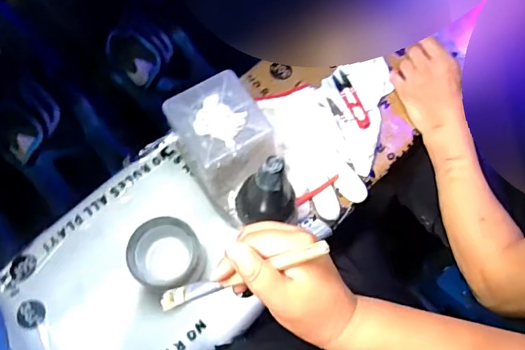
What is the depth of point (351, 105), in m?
0.645
